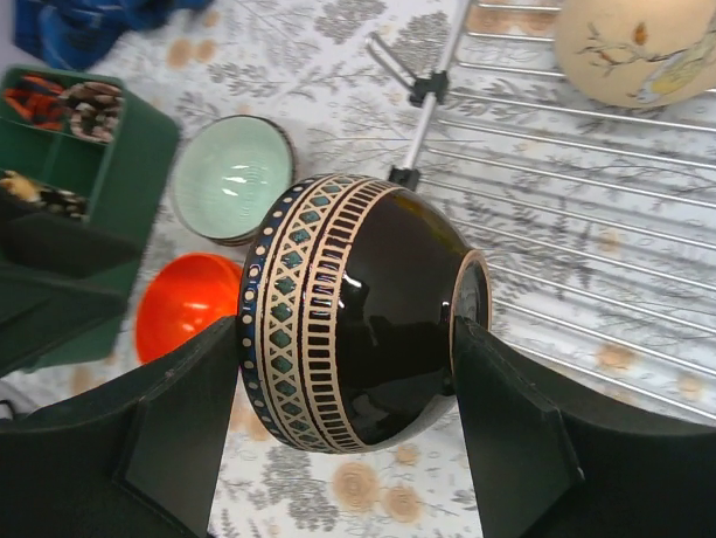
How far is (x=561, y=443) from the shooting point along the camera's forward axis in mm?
73

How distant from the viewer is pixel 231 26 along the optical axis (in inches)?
20.05

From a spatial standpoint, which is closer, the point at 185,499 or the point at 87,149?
the point at 185,499

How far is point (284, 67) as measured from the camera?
47.1 cm

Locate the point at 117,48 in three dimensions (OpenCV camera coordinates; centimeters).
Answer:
(-31.3, -28.6, 58.6)

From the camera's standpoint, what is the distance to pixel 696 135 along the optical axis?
0.318 meters

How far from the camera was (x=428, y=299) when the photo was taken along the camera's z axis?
0.136 m

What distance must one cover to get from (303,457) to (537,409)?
1.183ft

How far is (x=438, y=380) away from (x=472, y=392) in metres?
0.017

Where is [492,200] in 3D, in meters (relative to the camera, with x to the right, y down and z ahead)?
(0.107, -0.055, 0.368)

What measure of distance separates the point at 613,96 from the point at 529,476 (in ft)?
0.948

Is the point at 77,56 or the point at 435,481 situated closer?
the point at 435,481

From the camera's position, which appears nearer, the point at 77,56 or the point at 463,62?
the point at 463,62

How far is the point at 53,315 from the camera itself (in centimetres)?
22.0

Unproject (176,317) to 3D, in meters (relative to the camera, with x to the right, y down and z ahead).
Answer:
(-0.171, 0.046, 0.429)

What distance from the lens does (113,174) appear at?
17.45 inches

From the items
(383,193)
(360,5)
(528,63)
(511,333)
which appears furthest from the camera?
(360,5)

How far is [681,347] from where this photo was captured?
1.001 ft

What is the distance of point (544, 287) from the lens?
344 mm

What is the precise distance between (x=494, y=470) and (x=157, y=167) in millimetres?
486

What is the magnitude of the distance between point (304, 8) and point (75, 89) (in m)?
0.253

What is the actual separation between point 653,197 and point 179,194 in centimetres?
37.1

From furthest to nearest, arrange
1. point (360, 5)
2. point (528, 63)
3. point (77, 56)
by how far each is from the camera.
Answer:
1. point (77, 56)
2. point (360, 5)
3. point (528, 63)
